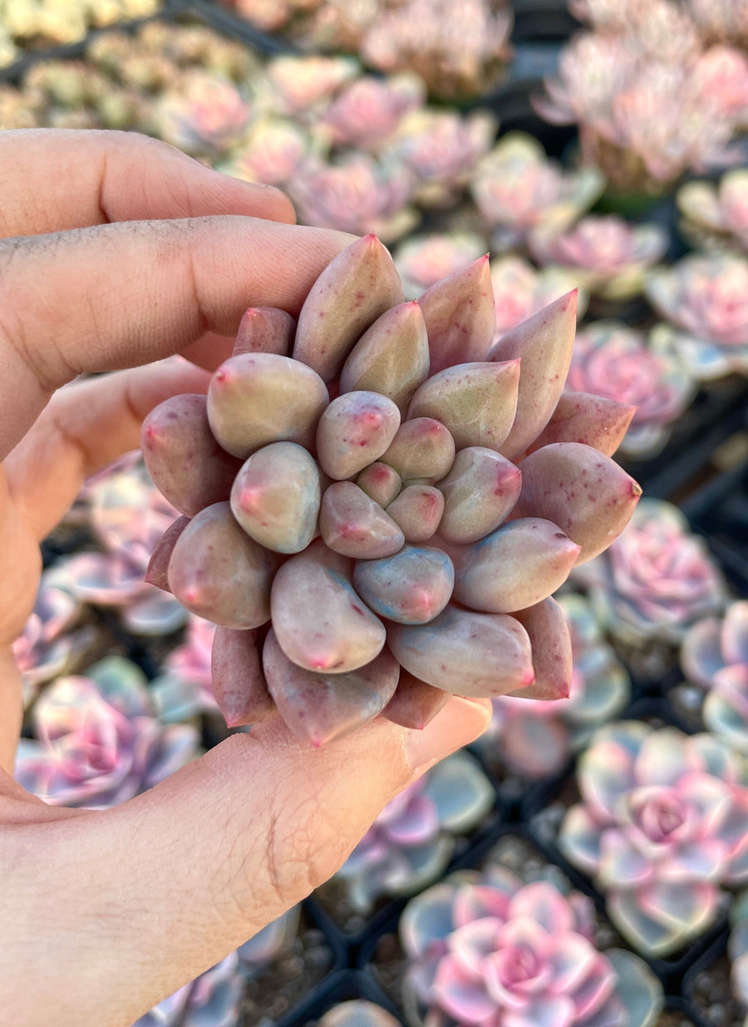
is the succulent rosette at pixel <384, 499> thinner than 100 mm across
A. No
B. Yes
Answer:
B
